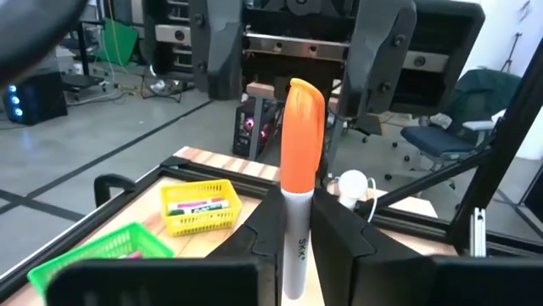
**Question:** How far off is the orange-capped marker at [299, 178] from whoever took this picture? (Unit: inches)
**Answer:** Its depth is about 3.7 inches.

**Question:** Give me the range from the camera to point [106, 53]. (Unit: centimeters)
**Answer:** Depth: 479.9 centimeters.

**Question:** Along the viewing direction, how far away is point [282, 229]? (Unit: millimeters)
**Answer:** Depth: 80 millimeters.

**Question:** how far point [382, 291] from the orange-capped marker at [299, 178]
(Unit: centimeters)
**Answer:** Close to 4.9 centimeters.

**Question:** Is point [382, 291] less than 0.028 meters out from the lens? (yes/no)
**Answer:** No

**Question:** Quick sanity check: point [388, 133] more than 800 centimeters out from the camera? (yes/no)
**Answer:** No

